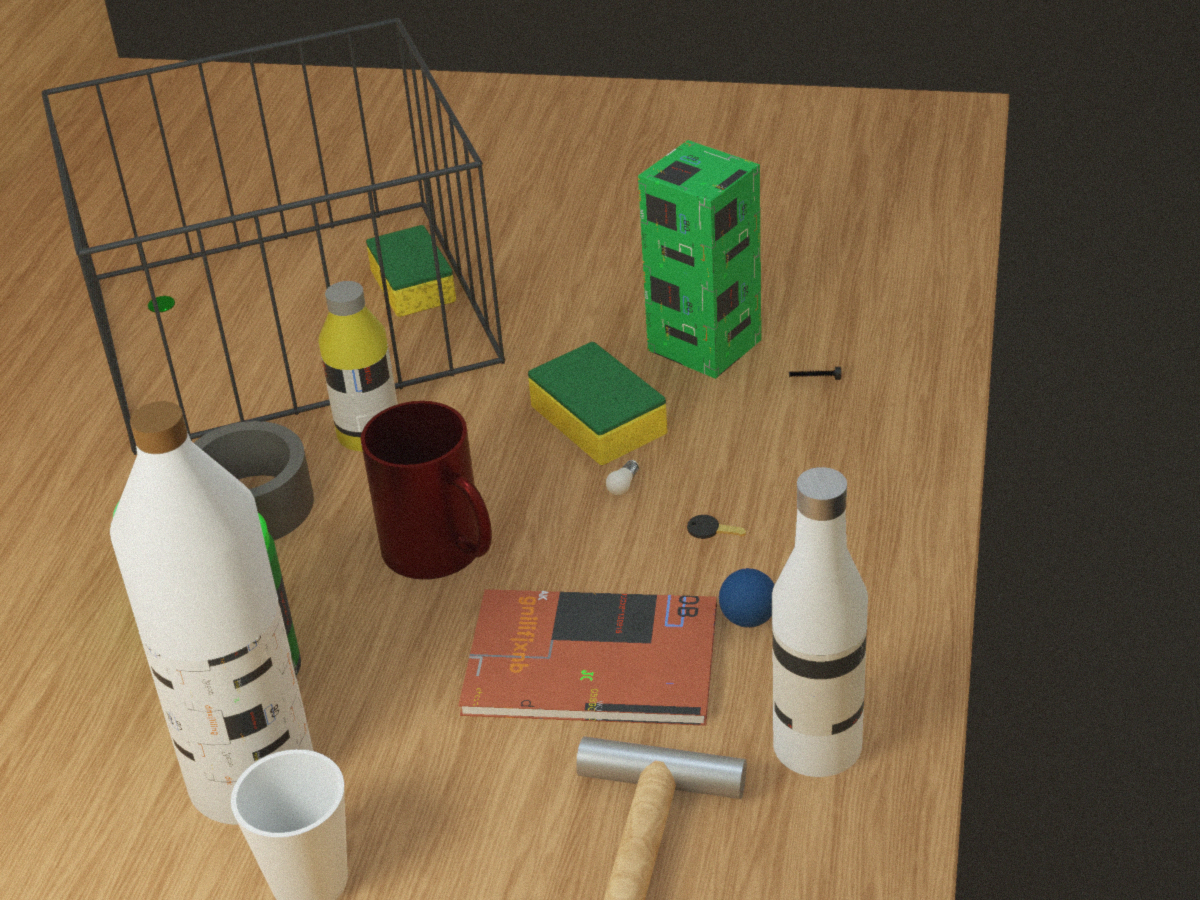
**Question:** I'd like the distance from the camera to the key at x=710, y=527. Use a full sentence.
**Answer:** In this image, the depth of the key at x=710, y=527 is roughly 1.44 metres.

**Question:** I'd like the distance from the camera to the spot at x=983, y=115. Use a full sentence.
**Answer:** In this image, the depth of the spot at x=983, y=115 is roughly 1.91 metres.

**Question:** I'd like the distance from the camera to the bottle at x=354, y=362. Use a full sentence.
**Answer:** In this image, the depth of the bottle at x=354, y=362 is roughly 1.49 metres.

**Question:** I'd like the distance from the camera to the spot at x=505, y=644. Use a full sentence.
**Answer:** In this image, the depth of the spot at x=505, y=644 is roughly 1.35 metres.

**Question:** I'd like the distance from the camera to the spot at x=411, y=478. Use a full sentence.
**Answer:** In this image, the depth of the spot at x=411, y=478 is roughly 1.36 metres.

